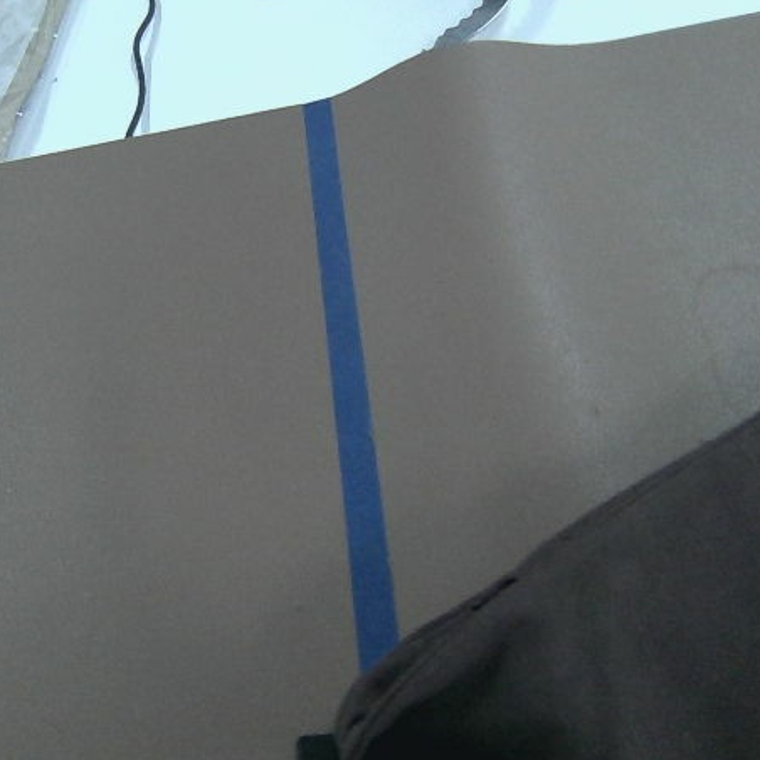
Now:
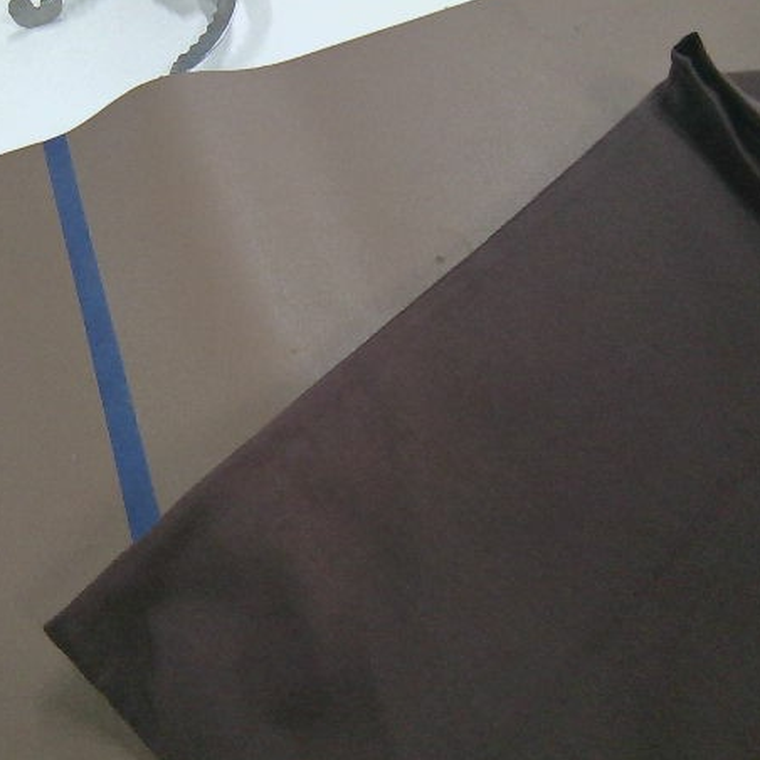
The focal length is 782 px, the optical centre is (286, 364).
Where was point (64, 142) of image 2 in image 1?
[328, 107]
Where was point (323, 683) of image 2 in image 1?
out of view
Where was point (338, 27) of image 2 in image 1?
[640, 15]
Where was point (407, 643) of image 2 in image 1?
out of view
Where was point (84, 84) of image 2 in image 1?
[335, 51]
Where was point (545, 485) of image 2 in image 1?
out of view
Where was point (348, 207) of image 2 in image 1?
[685, 234]
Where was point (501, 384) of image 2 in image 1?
out of view
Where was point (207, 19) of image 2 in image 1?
out of view
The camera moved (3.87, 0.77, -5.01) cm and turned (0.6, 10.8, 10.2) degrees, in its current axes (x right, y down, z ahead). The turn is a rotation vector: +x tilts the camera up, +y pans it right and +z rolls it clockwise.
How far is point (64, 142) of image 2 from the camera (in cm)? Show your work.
In image 1: (328, 107)
Lens distortion: small
With the camera's turn undone = (328, 107) rotated by (-0.6, -10.8, -10.2) degrees = (135, 123)
Disparity in x = 135 - 64 = 71 px
Pixels from centre = 135 - 286 = -151 px
Depth = (focal length * move right - pixels from centre * move ahead) / disparity = (782 * 3.87 - (-151) * (-5.01)) / 71 = (3026.34 - 756.51) / 71 = 2269.83 / 71 = 32.0 cm
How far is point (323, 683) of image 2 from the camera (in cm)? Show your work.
In image 1: out of view, so can't triangulate
Depth ~ 21.5 cm
